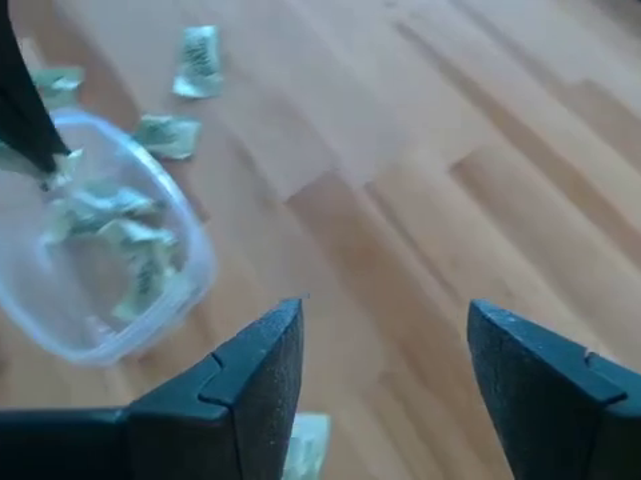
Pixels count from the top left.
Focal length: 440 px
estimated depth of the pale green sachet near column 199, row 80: 11.9 in
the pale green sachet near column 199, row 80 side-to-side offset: left by 4.6 in
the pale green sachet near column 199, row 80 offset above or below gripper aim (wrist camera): up by 2.2 in
